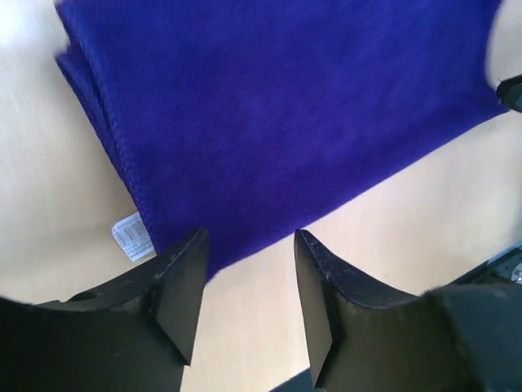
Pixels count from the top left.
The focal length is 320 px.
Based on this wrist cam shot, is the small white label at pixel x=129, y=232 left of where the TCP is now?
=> Yes.
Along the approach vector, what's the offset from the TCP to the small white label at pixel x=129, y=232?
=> 1.1 centimeters.
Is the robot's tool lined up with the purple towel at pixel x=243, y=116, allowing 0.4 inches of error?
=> No.
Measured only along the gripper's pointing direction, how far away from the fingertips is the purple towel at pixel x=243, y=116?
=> 5.8 centimeters.
